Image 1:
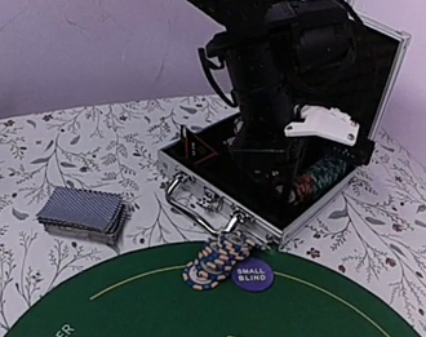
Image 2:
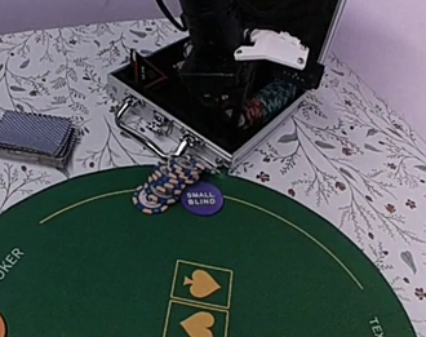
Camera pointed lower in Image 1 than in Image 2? no
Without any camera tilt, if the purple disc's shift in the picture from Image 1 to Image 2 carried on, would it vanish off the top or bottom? top
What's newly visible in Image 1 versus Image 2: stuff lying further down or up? up
